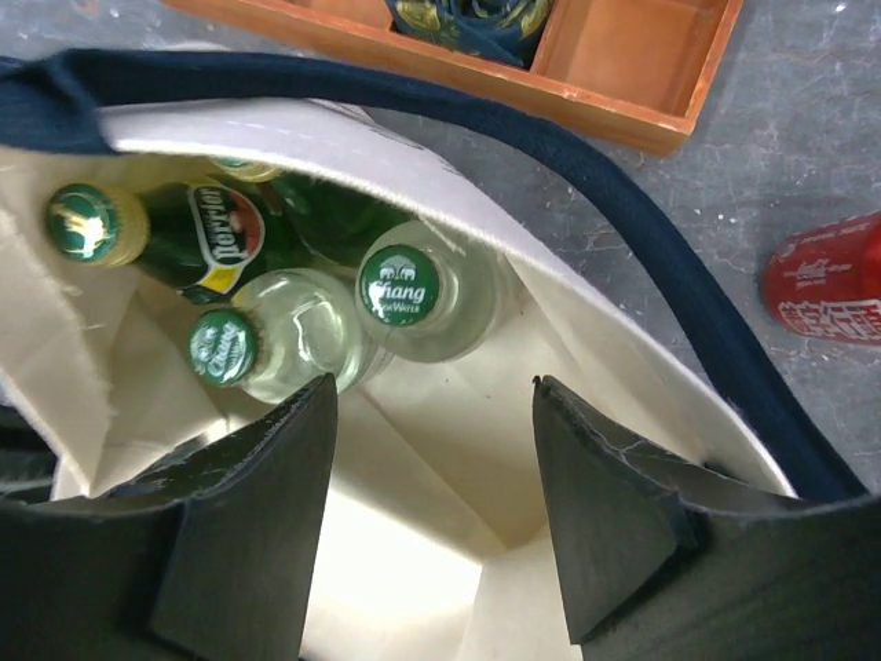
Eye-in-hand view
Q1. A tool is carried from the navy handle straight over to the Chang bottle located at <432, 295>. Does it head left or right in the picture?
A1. right

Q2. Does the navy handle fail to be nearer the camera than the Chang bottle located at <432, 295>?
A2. no

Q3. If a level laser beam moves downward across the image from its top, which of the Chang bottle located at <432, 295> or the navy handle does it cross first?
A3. the navy handle

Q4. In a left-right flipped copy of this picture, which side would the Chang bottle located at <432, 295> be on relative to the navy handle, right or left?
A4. left

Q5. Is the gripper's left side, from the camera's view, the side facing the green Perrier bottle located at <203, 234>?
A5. yes

